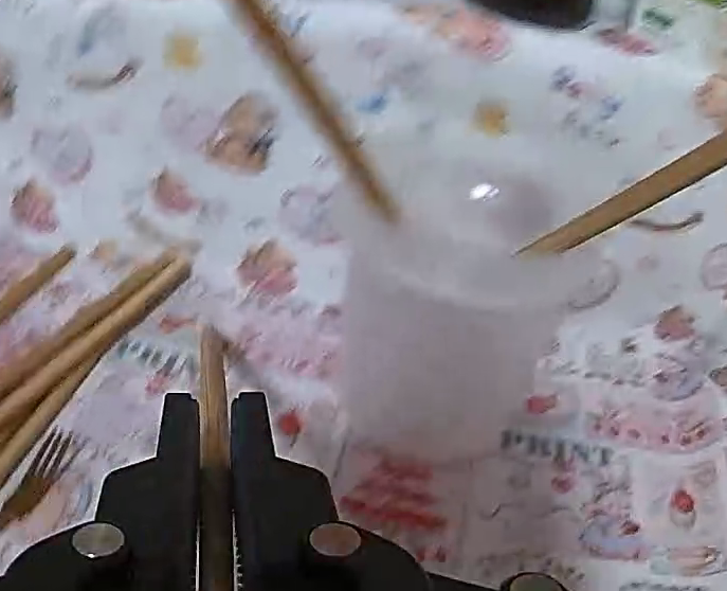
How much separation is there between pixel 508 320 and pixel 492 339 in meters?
0.010

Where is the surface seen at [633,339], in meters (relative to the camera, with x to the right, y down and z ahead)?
(0.143, 0.025, 0.322)

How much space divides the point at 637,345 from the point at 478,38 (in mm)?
180

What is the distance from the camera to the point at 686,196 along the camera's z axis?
0.265m

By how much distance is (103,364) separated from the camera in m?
0.270

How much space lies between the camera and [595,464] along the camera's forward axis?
26.2 cm

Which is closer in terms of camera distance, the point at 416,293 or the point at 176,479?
the point at 176,479

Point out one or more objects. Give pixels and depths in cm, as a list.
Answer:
- small fork (44, 467): 22.2 cm
- patterned tablecloth (690, 536): 23.3 cm

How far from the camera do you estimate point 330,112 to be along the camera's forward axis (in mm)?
189

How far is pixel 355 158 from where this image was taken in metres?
0.202

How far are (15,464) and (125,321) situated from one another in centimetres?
9.0

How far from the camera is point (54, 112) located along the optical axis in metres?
0.277

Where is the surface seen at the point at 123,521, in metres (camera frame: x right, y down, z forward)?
(-0.032, 0.032, 0.082)

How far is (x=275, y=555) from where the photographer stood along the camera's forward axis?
0.263ft

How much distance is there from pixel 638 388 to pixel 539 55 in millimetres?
166

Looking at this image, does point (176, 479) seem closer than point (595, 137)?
Yes

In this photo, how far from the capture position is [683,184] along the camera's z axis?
0.500ft

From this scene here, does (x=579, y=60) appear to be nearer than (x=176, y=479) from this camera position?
No
